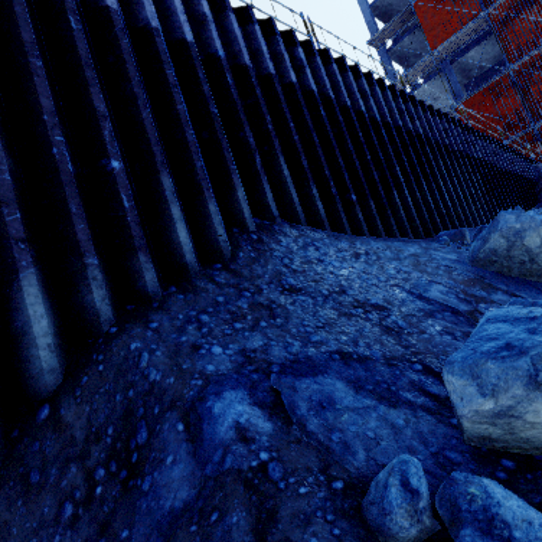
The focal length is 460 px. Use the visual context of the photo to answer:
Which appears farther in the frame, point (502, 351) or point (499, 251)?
point (499, 251)

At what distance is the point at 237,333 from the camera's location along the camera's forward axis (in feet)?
13.2

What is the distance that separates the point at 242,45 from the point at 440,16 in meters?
29.1

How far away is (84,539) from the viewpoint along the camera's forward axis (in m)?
2.84

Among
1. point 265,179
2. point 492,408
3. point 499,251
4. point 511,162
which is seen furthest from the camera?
point 511,162

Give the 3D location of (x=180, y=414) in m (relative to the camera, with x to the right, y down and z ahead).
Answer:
(-0.59, 0.99, 3.24)

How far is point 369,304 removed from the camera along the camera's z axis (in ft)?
14.6

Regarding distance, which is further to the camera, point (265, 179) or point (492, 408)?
point (265, 179)

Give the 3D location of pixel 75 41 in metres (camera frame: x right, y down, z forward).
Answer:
(-1.91, -2.30, 5.22)

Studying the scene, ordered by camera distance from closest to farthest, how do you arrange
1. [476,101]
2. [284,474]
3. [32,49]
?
[284,474] < [32,49] < [476,101]

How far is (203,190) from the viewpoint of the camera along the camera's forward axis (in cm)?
553

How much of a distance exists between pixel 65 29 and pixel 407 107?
26.5ft

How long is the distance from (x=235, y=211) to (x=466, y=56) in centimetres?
3264

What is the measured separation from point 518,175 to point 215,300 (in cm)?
1597

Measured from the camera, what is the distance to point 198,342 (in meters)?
3.92

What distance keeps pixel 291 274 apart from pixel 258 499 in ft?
9.21

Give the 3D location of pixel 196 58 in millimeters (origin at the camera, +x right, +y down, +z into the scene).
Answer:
(-893, -2721, 6382)

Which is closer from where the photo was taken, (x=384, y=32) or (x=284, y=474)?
(x=284, y=474)

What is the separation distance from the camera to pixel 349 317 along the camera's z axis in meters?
4.22

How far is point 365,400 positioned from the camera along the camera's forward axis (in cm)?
314

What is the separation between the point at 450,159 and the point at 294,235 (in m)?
7.84

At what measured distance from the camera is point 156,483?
2.93 metres

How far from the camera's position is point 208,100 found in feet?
20.4
